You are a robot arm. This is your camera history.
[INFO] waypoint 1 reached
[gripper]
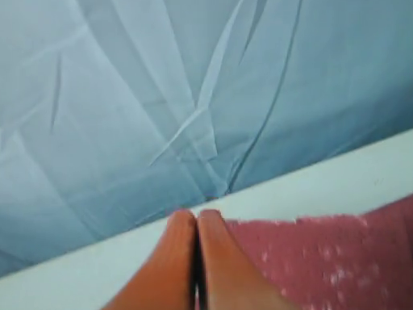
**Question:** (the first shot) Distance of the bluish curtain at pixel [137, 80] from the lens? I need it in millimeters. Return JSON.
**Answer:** {"value_mm": 294}

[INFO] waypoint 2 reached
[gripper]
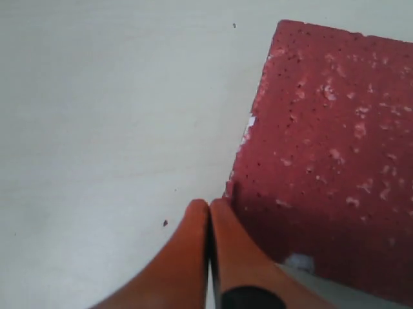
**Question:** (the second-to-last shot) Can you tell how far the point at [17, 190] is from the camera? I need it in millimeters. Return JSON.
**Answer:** {"value_mm": 334}

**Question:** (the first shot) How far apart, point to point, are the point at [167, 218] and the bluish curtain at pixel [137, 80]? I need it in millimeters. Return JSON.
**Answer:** {"value_mm": 138}

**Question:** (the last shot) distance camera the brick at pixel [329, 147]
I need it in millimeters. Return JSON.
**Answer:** {"value_mm": 133}

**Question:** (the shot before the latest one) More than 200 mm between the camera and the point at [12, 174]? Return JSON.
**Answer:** {"value": true}

